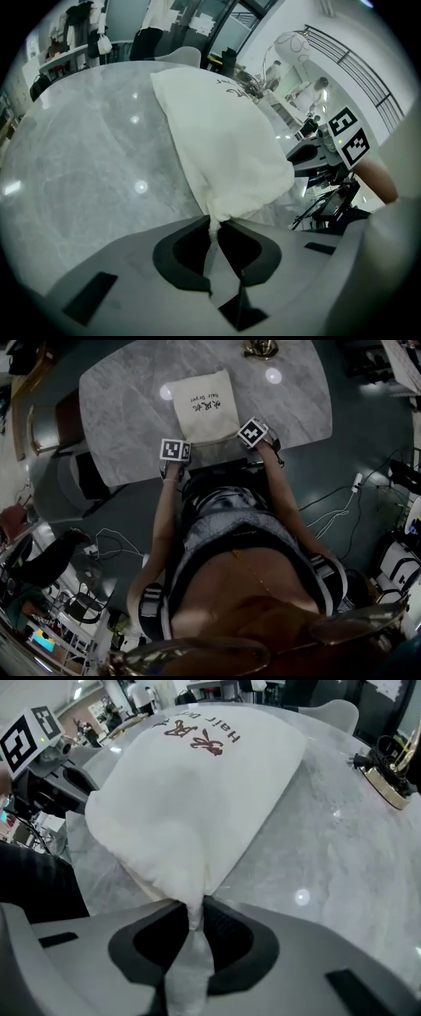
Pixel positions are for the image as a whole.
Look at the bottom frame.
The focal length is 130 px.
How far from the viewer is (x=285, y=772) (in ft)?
0.420

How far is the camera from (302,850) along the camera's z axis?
0.388 feet

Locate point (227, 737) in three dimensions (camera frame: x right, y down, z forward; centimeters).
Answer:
(2.1, -11.7, 11.0)

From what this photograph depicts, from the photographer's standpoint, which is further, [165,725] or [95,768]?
[95,768]

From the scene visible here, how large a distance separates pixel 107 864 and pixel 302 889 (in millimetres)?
224

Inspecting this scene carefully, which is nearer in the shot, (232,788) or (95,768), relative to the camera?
(232,788)

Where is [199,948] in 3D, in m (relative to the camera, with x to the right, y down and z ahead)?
(-0.008, 0.088, 0.099)

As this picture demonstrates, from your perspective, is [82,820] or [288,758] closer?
[288,758]

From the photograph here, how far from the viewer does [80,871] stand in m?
0.144

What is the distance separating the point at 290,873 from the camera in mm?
113

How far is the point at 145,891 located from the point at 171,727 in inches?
7.16

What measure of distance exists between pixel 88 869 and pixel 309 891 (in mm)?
275

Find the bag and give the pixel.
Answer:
[211,792]

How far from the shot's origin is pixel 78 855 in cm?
15.6

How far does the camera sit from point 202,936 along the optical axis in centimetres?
10.2

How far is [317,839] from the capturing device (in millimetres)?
119

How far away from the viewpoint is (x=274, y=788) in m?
0.134

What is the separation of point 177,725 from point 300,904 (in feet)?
0.716
